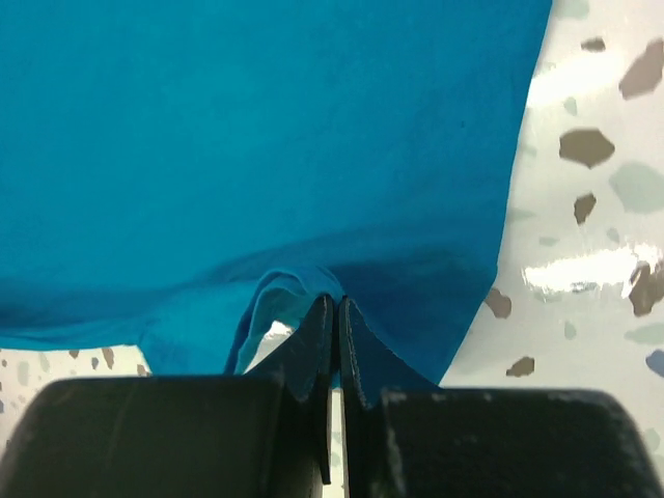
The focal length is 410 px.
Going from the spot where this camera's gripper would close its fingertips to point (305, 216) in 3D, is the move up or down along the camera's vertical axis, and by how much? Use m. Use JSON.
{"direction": "up", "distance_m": 0.039}

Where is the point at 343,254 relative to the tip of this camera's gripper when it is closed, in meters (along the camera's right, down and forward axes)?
(0.003, -0.018, 0.072)

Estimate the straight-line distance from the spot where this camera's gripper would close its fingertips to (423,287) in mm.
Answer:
74

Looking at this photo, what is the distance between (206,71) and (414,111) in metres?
0.120

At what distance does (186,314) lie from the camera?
26.4 centimetres

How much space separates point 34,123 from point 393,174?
260mm

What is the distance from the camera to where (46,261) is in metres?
0.301

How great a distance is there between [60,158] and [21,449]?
31.4 cm

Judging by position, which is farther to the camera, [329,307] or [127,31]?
[127,31]

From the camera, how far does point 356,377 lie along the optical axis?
0.252ft

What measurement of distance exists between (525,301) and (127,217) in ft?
0.806

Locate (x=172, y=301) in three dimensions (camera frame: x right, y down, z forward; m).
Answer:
(-0.110, 0.030, 0.268)

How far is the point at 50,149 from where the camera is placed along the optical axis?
0.283m

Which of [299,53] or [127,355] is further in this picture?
[127,355]

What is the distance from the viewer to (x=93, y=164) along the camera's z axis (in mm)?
270

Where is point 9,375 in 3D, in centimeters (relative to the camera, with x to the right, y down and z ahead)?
(-30.6, 11.1, 37.3)

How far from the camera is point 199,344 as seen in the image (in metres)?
0.263

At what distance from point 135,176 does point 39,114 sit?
93mm

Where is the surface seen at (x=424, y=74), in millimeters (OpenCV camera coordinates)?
(39, -84, 188)

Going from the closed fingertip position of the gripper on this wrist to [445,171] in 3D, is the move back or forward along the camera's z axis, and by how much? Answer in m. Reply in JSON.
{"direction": "forward", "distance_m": 0.044}

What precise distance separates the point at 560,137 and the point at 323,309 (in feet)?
0.438

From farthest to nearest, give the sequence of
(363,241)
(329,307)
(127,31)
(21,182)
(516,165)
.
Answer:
(21,182) > (127,31) > (363,241) > (516,165) > (329,307)

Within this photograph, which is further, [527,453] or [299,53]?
[299,53]

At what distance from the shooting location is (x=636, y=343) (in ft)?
0.598

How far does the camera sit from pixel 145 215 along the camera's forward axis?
0.262 meters

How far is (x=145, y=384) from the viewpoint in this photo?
0.109 feet

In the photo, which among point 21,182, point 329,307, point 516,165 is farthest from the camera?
point 21,182
